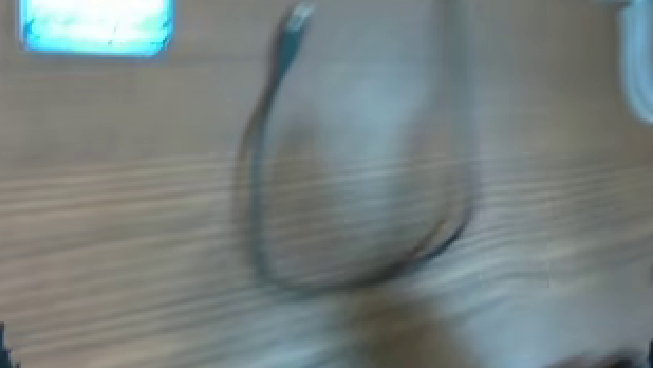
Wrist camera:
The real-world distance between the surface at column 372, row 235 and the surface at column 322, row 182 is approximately 5 centimetres.
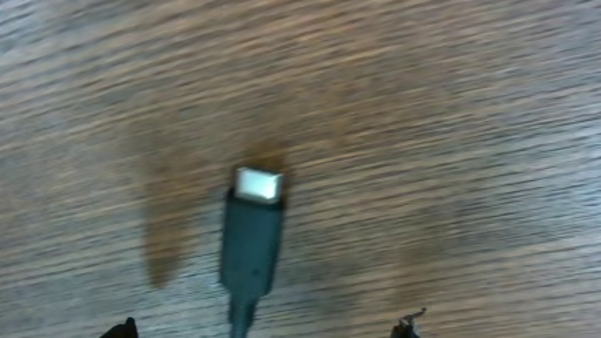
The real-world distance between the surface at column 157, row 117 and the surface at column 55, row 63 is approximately 2 centimetres.
